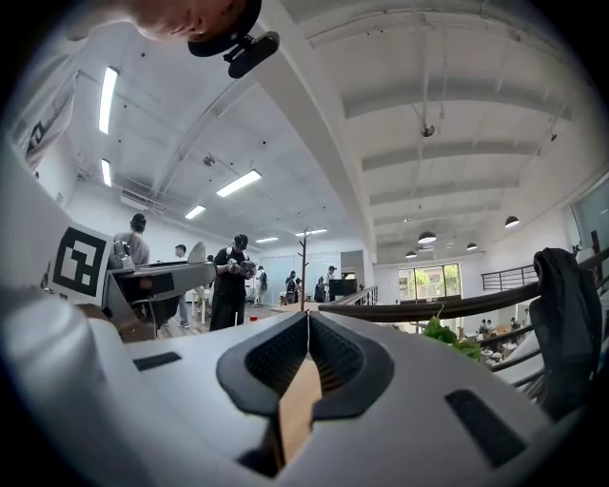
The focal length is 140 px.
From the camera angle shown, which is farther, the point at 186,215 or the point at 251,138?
the point at 186,215

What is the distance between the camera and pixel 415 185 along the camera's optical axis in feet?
10.82

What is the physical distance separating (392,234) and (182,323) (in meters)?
8.06

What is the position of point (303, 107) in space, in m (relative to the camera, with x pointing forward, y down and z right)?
(0.706, -0.841, -0.023)

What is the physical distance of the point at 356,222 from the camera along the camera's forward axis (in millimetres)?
2413

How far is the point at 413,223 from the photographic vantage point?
5.17 m

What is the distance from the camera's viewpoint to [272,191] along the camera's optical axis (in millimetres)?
4111

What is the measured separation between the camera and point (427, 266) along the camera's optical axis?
520.3 cm

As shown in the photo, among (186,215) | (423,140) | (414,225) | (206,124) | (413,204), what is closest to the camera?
(206,124)

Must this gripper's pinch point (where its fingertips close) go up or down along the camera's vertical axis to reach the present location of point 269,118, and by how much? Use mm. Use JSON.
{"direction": "up", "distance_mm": 2174}

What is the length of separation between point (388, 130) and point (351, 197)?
1930 mm

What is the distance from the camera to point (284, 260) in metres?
6.31

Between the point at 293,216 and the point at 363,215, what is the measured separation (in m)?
3.73

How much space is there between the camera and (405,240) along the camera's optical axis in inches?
235.17

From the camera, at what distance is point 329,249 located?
598.4cm

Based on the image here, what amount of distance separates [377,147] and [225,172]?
143.66 inches

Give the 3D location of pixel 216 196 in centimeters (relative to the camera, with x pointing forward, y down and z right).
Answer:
(421.4, -152.3, -300.6)

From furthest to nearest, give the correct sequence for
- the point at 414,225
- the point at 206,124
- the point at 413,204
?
the point at 414,225 > the point at 413,204 > the point at 206,124

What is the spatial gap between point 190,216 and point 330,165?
176.22 inches

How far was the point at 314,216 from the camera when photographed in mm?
5600

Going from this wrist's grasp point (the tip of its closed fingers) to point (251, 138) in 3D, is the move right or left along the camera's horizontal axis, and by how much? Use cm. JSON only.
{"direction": "left", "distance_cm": 106.7}

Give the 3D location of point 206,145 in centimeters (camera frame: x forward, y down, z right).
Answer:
(230.7, -203.7, -211.1)

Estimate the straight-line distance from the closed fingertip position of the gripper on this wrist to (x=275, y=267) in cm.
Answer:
646.3

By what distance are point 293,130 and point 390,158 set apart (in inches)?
87.71

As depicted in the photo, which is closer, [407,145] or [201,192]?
[407,145]

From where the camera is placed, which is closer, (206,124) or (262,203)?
(206,124)

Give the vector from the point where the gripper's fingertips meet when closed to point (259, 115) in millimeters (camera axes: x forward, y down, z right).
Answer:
(1796, -2197, -797)
